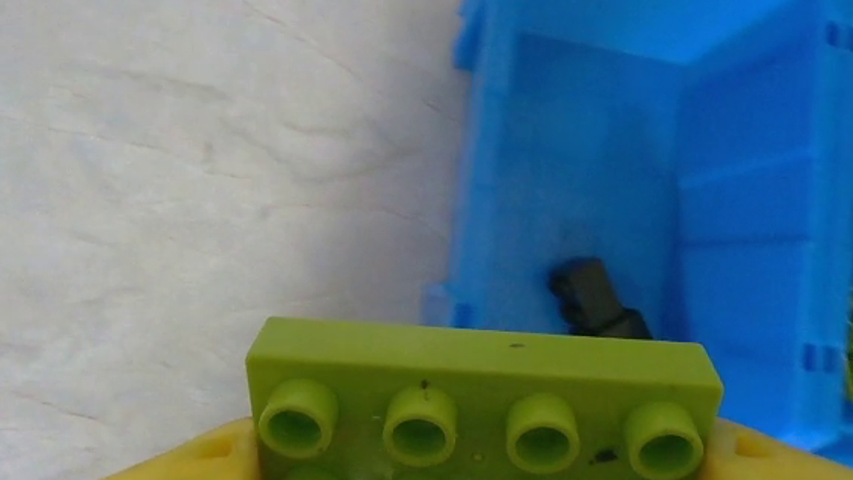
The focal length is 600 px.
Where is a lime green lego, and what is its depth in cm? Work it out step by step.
Location: (421, 433)
Edge pixels: (258, 425), (701, 454)
Size in the image = √((701 - 258)² + (454 - 425)²) = 444 px
Actual size ≈ 5.9 cm
Depth = focal length · actual size / size in the image = 600 · 5.9 / 444 = 8.0 cm
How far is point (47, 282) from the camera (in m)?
0.283
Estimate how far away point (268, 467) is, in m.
0.082
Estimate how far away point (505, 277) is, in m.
0.325
